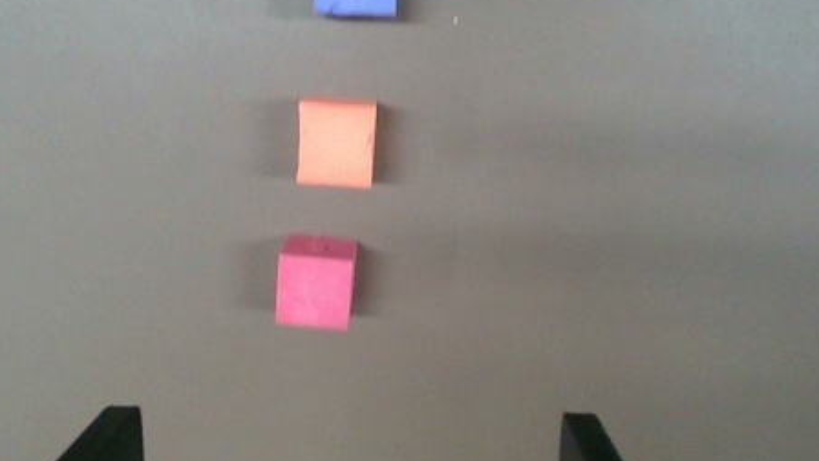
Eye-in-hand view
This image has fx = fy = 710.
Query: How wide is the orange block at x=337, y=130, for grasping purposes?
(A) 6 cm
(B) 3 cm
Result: (A) 6 cm
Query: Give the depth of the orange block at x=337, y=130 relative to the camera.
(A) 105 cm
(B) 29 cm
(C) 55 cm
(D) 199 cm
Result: (C) 55 cm
